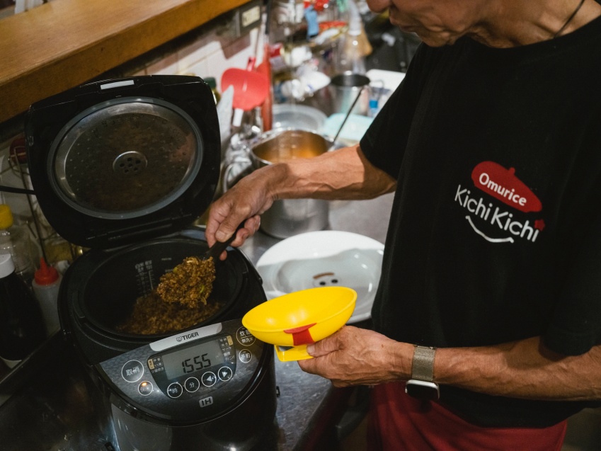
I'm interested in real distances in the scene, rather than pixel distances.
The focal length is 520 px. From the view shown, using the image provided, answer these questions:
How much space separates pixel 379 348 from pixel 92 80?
882mm

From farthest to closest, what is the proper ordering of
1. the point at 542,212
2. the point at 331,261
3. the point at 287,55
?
the point at 287,55 → the point at 331,261 → the point at 542,212

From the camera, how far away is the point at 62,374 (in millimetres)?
1096

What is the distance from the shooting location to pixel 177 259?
107 cm

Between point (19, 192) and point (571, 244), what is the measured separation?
0.90 metres

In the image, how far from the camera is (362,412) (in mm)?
1524

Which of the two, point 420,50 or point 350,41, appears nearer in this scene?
point 420,50

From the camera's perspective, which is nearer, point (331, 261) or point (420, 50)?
point (420, 50)

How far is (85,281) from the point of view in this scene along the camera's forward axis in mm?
929

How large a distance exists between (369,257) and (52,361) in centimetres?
80

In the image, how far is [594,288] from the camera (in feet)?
2.30

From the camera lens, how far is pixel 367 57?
2697mm

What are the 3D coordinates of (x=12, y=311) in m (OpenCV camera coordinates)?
(-0.56, 0.17, 1.02)

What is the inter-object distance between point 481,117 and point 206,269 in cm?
56

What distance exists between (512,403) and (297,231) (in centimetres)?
76

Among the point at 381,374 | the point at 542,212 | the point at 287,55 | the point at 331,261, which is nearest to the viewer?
the point at 542,212

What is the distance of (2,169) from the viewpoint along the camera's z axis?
3.50ft

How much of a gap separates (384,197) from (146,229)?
3.12 ft

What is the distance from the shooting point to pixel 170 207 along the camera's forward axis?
1.03 m

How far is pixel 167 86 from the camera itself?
89 cm

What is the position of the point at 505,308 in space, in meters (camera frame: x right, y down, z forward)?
(0.34, 0.14, 0.86)

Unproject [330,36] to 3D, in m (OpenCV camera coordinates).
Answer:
(0.13, -0.81, 2.25)

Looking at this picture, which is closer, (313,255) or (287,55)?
(313,255)
